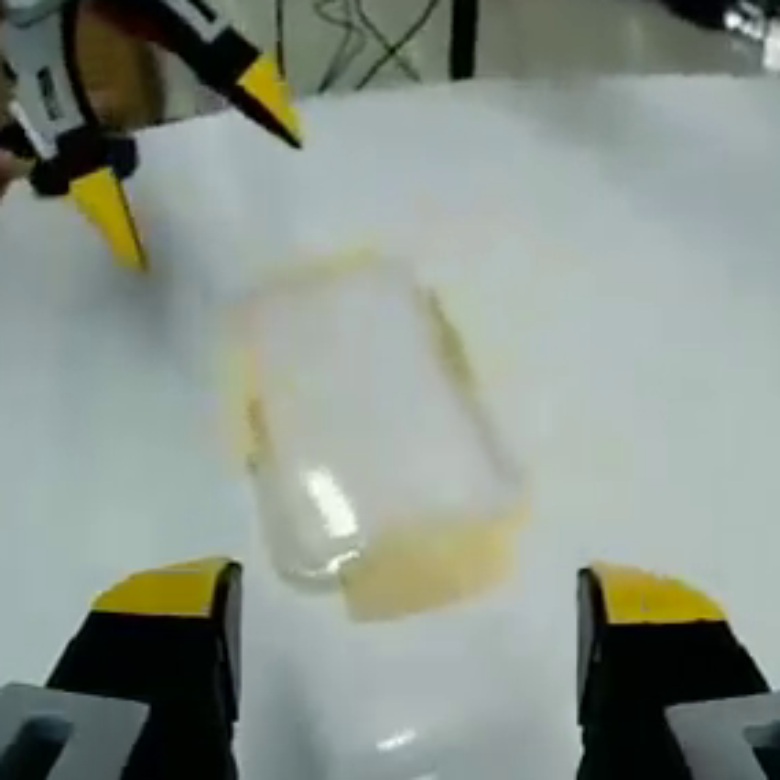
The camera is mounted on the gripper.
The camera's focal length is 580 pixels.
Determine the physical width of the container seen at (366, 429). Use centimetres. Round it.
roughly 11 centimetres

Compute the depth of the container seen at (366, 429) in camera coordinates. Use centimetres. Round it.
Maybe 26 centimetres.

